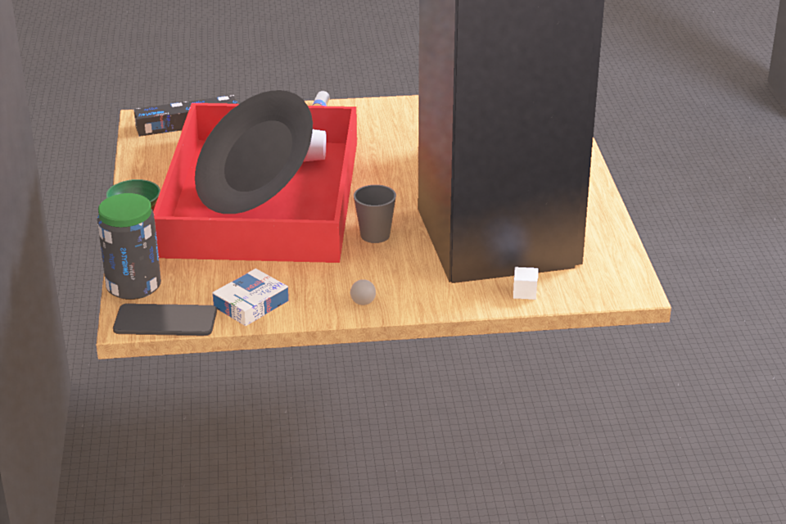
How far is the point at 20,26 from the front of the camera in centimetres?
472.1

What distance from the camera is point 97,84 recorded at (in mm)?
4376

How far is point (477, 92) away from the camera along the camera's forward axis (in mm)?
2155

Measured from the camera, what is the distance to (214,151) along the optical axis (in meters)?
2.530

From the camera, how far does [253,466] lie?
295.9 cm

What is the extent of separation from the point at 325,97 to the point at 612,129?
4.961ft

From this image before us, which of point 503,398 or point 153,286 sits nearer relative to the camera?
point 153,286

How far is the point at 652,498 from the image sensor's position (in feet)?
9.445

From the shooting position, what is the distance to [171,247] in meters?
2.382

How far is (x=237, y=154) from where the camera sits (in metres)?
2.507

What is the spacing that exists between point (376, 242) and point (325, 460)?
2.302 ft

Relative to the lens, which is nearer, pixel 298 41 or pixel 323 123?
pixel 323 123

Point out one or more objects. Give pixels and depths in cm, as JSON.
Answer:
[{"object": "box", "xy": [250, 296], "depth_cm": 225.2}, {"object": "jar", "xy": [128, 246], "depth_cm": 223.6}]

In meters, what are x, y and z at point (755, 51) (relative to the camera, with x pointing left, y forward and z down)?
(-1.115, 4.552, -0.646)

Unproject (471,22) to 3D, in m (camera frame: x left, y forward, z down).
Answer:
(-0.111, 2.091, -0.339)

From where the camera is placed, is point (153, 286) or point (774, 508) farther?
point (774, 508)

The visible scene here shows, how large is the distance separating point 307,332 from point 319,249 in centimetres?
18.8

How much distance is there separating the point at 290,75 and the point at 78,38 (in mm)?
730
